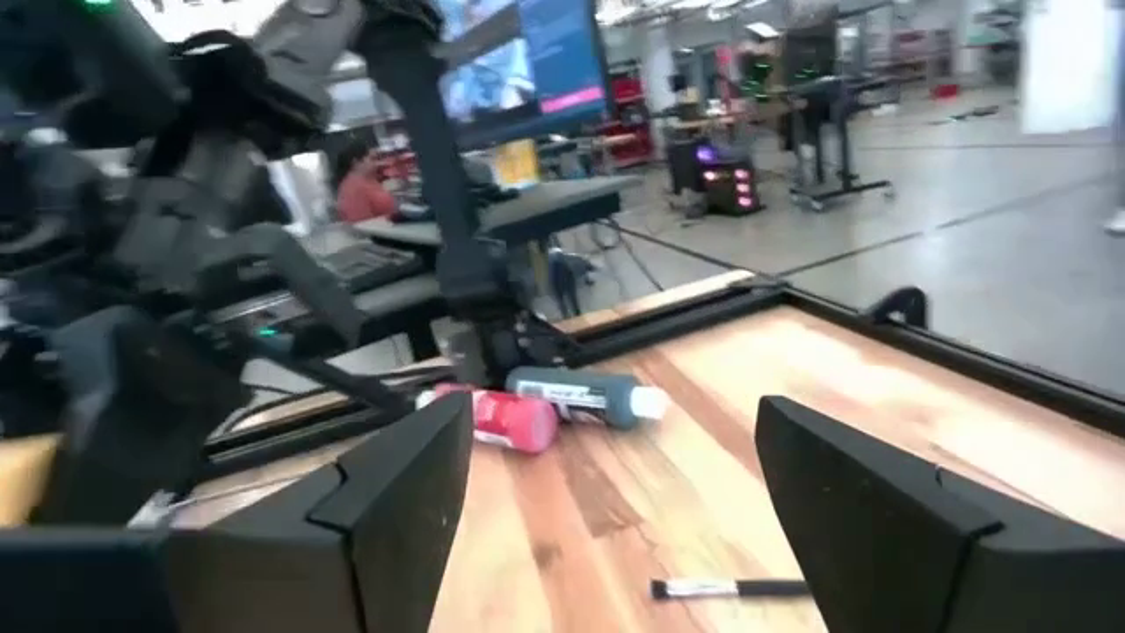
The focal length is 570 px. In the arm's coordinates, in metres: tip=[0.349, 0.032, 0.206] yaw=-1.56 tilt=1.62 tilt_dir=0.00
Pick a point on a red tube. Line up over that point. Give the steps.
Red tube: at (510, 419)
Going straight down, the gripper lands: below the image
Gap right in the image ≈ -0.100 m
Gap up in the image ≈ 0.369 m
Image right, in the arm's axes = (cos(yaw), sin(yaw)) = (cos(-1.56), sin(-1.56)) = (0.011, -1.000)
Image up, in the arm's axes = (-sin(yaw), cos(yaw)) = (1.000, 0.011)
Move = gap right × image right + gap up × image up = -0.100 × (0.011, -1.000) + 0.369 × (1.000, 0.011) = (0.368, 0.104) m
Goal = tip + move = (0.349, 0.032) + (0.368, 0.104) = (0.717, 0.136) m
Distance to move = √(0.368² + 0.104²) = 0.382 m
Lined up before the move (within 0.02 m)? 0.382 ≥ 0.02, so no
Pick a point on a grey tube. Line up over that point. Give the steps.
Grey tube: at (589, 396)
Going straight down, the gripper lands: below the image
Gap right in the image ≈ -0.027 m
Gap up in the image ≈ 0.387 m
Image right, in the arm's axes = (cos(yaw), sin(yaw)) = (cos(-1.56), sin(-1.56)) = (0.011, -1.000)
Image up, in the arm's axes = (-sin(yaw), cos(yaw)) = (1.000, 0.011)
Move = gap right × image right + gap up × image up = -0.027 × (0.011, -1.000) + 0.387 × (1.000, 0.011) = (0.387, 0.031) m
Goal = tip + move = (0.349, 0.032) + (0.387, 0.031) = (0.736, 0.063) m
Distance to move = √(0.387² + 0.031²) = 0.388 m
Lined up before the move (within 0.02 m)? 0.388 ≥ 0.02, so no
